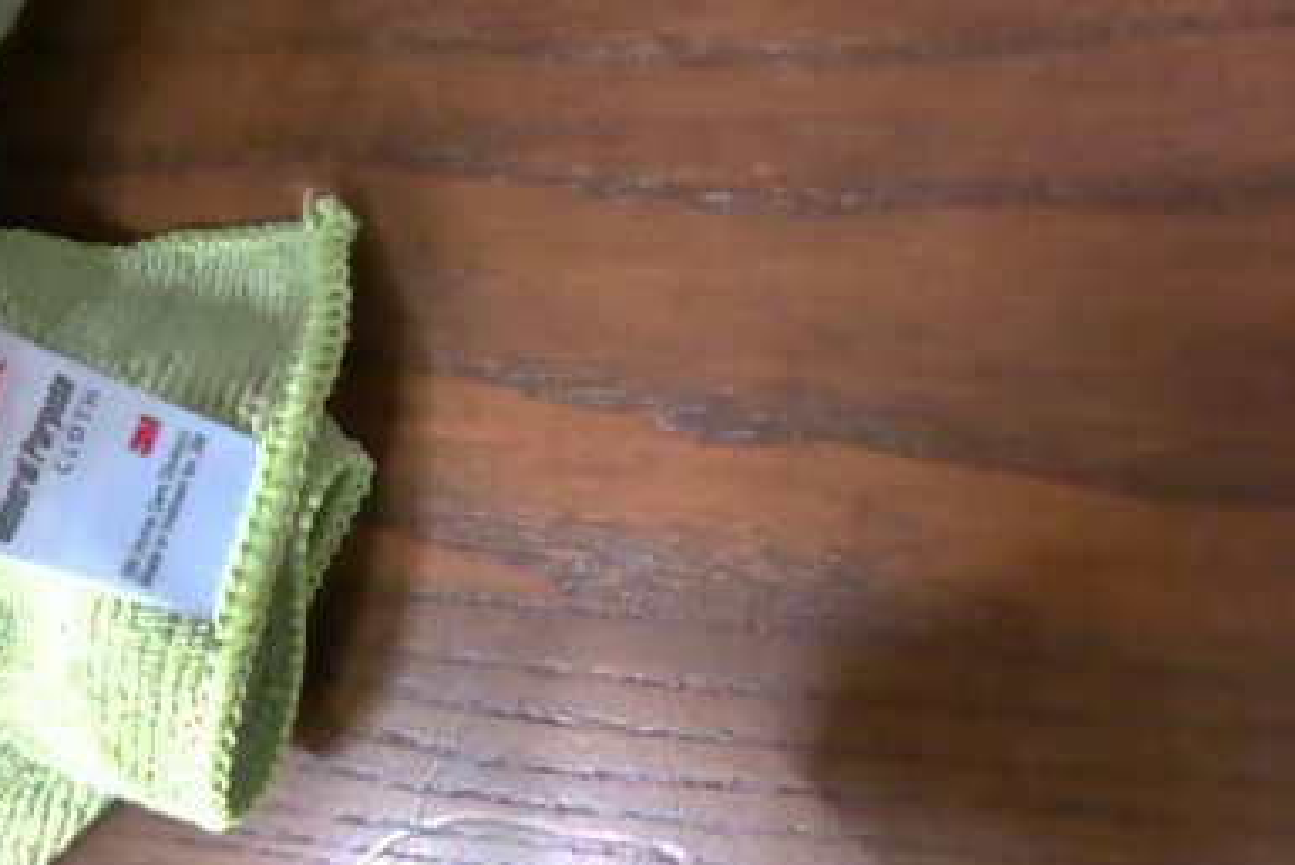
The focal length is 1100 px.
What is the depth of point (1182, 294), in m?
0.110
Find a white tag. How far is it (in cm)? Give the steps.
Pixel: (75, 476)
Endpoints: (44, 563), (101, 373)
Span in the image = sqrt((101 - 44)^2 + (563 - 373)^2) = 198 px
True span: about 2.0 cm
Depth = focal length * true span / span in the image = 1100 * 2.0 / 198 = 11.1 cm
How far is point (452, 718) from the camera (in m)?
0.135
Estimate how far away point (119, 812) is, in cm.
15.1
